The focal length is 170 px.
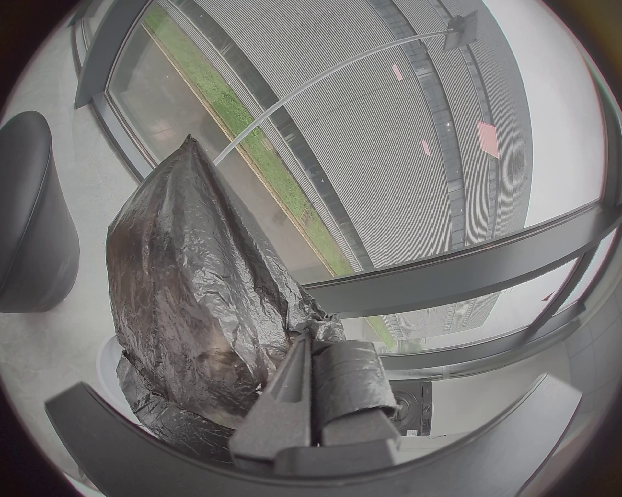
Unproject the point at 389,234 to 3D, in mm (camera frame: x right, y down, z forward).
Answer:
(270, -55, 545)

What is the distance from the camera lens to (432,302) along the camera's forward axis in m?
0.476

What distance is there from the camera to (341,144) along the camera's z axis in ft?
1.530

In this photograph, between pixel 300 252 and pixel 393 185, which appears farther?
pixel 300 252

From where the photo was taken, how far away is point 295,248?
676mm

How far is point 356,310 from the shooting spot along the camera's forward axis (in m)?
0.593

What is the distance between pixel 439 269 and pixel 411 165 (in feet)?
1.246

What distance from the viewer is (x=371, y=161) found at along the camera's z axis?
1.514 feet

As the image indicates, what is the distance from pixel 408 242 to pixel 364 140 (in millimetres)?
386

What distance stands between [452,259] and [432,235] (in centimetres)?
12.1

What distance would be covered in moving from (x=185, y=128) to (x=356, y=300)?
2.765ft

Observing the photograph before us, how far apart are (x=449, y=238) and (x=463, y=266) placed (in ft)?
0.472

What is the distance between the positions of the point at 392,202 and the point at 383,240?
5.28 inches

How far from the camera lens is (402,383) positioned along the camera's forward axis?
1408 millimetres

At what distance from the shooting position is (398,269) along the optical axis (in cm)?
61.5

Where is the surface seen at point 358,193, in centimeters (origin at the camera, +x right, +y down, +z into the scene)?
(15.0, -18.1, 50.8)

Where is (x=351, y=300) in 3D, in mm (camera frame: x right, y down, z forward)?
(161, 197, 634)

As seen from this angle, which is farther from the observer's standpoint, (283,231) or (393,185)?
(283,231)

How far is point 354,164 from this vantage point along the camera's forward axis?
0.479 m

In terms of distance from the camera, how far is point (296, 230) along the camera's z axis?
690 mm

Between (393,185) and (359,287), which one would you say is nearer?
(393,185)
